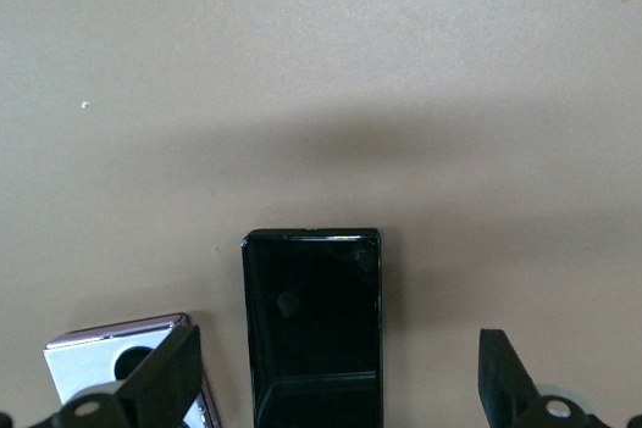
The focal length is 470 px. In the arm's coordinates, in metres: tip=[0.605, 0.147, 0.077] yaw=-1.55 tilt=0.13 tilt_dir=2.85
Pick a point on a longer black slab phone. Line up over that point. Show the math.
Longer black slab phone: at (311, 279)
Where the gripper would land: (356, 252)
Offset right in the picture ~ -0.023 m
Offset up in the picture ~ -0.015 m
Picture right, in the arm's axes = (cos(yaw), sin(yaw)) = (cos(-1.55), sin(-1.55)) = (0.021, -1.000)
Picture up, in the arm's axes = (-sin(yaw), cos(yaw)) = (1.000, 0.021)
Move = offset right * picture right + offset up * picture up = -0.023 * (0.021, -1.000) + (-0.015) * (1.000, 0.021) = (-0.015, 0.023) m
Goal = tip + move = (0.605, 0.147) + (-0.015, 0.023) = (0.590, 0.170) m
Distance to move = sqrt((-0.015)**2 + 0.023**2) = 0.027 m
Lined up before moving (within 0.02 m)? 0.027 >= 0.02, so no
